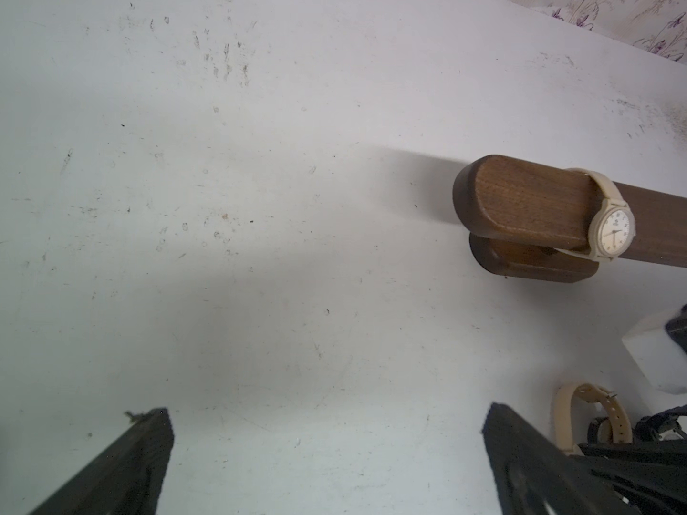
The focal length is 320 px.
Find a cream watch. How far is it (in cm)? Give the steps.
Location: (610, 232)
Edge pixels: (594, 260), (605, 176)
Apparent span = sqrt((605 - 594)^2 + (260 - 176)^2) = 85 px
Physical span: about 5.6 cm
Distance = focal length * physical span / apparent span = 320 * 5.6 / 85 = 21.1 cm
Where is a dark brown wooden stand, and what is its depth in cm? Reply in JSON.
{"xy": [528, 206], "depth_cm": 20.2}
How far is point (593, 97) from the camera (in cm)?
44.8
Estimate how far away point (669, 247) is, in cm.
23.2
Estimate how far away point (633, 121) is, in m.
0.456
